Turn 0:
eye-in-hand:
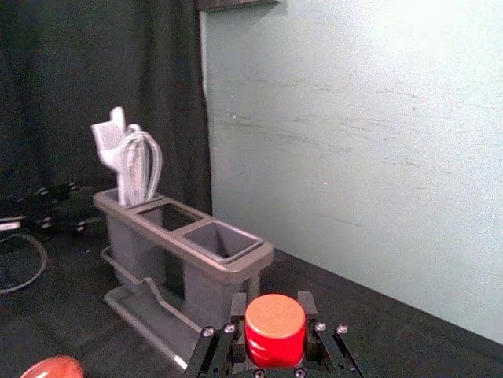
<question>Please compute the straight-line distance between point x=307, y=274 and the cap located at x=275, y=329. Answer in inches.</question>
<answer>approx. 15.9 in</answer>
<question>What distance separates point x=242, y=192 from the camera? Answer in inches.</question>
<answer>approx. 40.2 in</answer>
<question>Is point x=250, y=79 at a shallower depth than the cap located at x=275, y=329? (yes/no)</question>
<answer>no</answer>
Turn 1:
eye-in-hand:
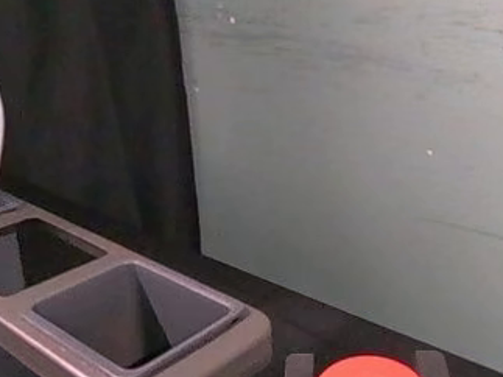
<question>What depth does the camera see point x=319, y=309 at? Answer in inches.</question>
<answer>approx. 19.9 in</answer>
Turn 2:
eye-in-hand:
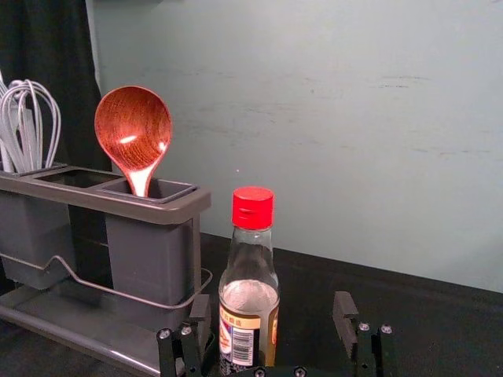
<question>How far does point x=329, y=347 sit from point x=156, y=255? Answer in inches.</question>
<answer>approx. 8.1 in</answer>
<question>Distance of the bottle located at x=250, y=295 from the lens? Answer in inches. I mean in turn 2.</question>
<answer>approx. 8.7 in</answer>
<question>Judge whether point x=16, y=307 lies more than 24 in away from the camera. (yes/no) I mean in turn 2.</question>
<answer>no</answer>
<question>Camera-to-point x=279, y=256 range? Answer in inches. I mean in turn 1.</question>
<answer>approx. 38.5 in</answer>
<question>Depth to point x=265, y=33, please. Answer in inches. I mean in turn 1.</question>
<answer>approx. 33.8 in</answer>
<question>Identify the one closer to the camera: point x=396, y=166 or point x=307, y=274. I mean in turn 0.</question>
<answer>point x=307, y=274</answer>
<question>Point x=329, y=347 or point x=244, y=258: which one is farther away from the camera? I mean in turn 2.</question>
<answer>point x=329, y=347</answer>
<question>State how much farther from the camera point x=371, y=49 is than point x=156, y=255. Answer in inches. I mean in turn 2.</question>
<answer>approx. 16.3 in</answer>
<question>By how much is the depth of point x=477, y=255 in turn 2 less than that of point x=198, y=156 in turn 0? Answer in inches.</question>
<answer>13.9 in</answer>
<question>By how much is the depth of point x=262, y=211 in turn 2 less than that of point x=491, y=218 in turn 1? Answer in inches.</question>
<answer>19.9 in</answer>
